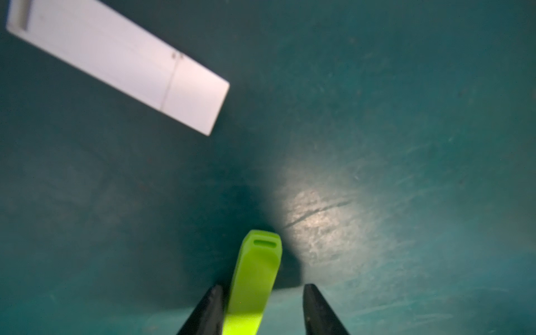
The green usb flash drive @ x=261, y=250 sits 26mm from the gripper's fingertips.
